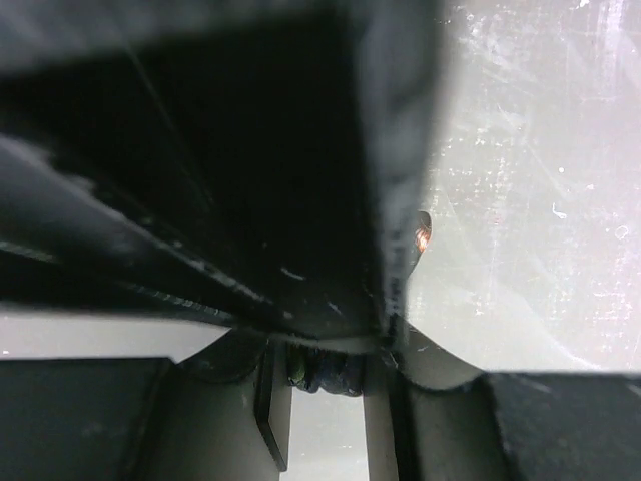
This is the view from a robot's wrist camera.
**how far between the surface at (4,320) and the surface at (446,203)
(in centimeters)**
18.0

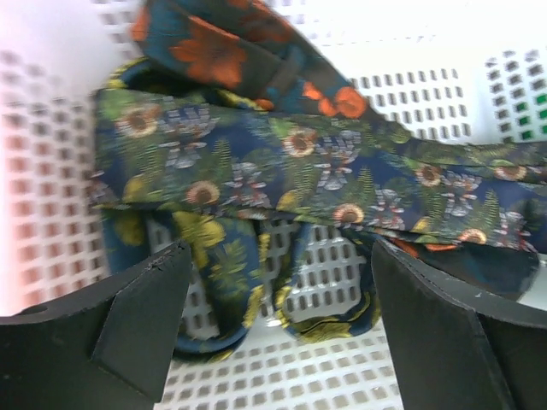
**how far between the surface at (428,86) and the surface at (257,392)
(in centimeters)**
24.8

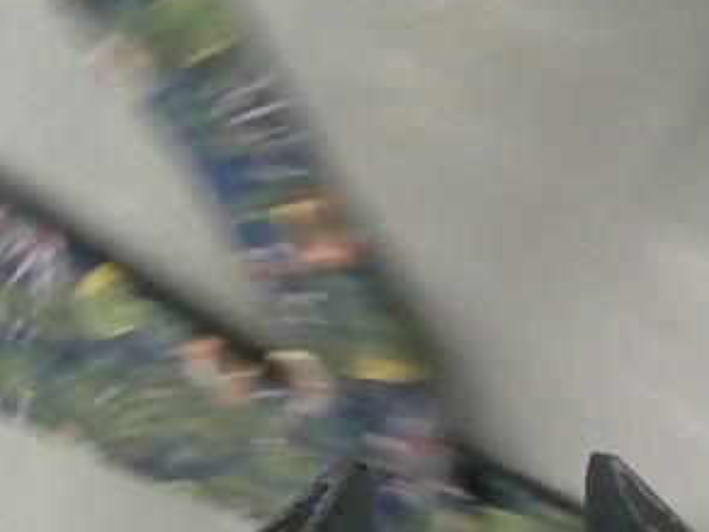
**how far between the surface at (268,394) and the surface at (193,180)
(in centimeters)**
6.4

